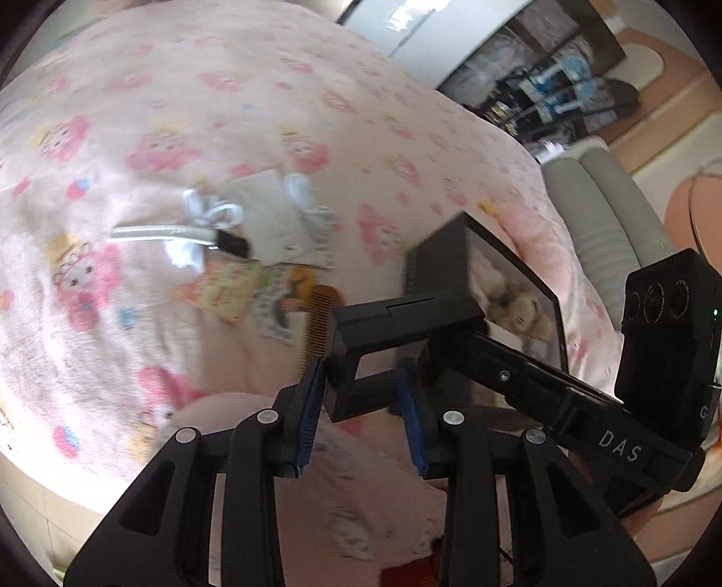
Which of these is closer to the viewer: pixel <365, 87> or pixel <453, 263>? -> Pixel <453, 263> sits closer.
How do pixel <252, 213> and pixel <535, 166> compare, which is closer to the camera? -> Pixel <252, 213> is closer.
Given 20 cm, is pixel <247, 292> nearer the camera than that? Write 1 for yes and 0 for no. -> 0
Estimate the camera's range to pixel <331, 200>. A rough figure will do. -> 35 cm, roughly.
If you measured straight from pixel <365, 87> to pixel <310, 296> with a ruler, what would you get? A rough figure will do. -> 62 cm or so.
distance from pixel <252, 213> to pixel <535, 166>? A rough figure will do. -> The distance is about 130 cm.
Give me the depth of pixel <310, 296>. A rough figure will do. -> That's 28 cm.
